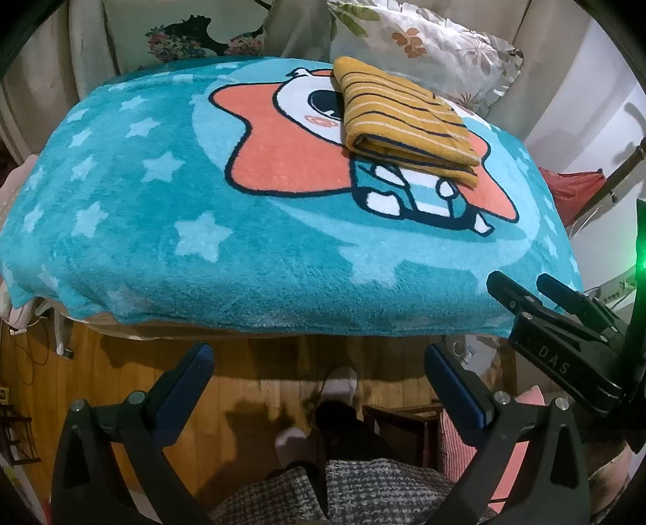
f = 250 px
The spot at pixel x=357, y=287 has a depth from the camera of 21.4cm.
The spot at pixel x=318, y=212 has a depth from the camera of 23.0cm.
The spot at pixel x=213, y=330 has a depth from the camera of 26.5cm.
The spot at pixel x=346, y=355 has a depth from the camera of 90.9cm.
